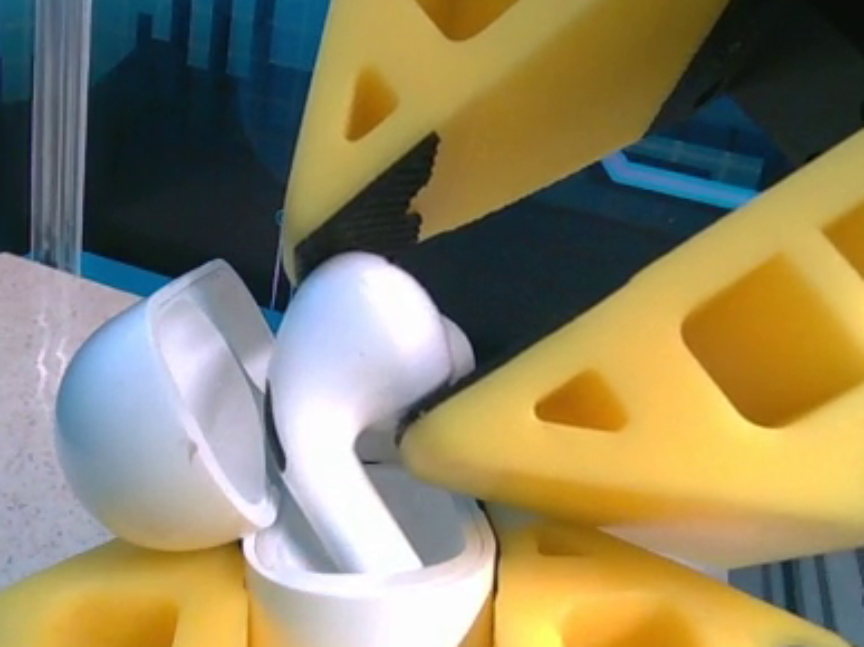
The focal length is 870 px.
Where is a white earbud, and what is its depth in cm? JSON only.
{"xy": [367, 344], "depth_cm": 7.2}
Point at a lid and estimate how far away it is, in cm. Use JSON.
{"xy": [164, 389], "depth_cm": 6.8}
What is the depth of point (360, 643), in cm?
6.4
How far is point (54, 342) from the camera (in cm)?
73.0
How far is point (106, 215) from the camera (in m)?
0.911
